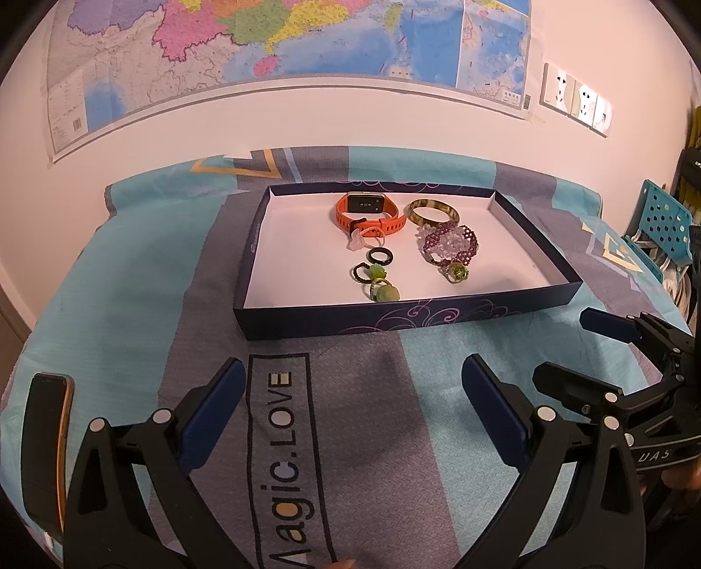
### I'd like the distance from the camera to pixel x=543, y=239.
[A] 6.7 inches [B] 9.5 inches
[B] 9.5 inches

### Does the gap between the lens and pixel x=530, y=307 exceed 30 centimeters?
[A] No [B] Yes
[A] No

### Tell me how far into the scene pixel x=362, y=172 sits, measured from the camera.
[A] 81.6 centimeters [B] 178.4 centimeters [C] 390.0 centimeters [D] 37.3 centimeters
[D] 37.3 centimeters

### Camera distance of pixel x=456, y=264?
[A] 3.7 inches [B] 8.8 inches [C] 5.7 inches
[B] 8.8 inches

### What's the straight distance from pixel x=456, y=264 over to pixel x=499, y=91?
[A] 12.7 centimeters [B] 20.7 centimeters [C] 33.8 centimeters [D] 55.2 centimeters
[C] 33.8 centimeters

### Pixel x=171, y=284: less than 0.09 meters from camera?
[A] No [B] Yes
[A] No

